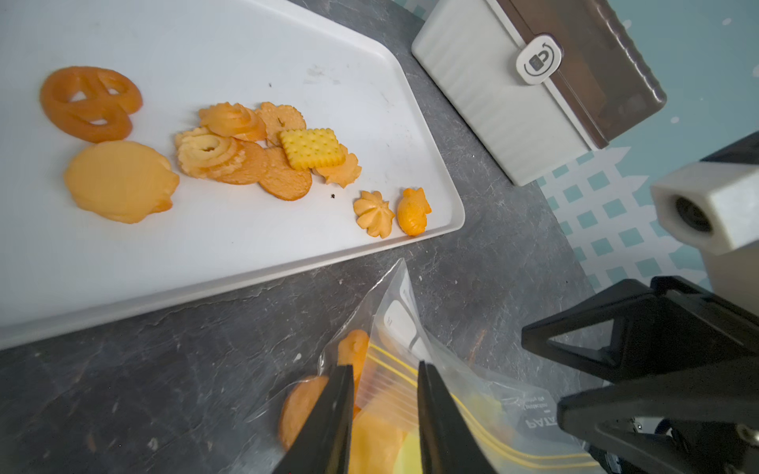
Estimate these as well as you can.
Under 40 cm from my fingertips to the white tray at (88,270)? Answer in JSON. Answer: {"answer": true}
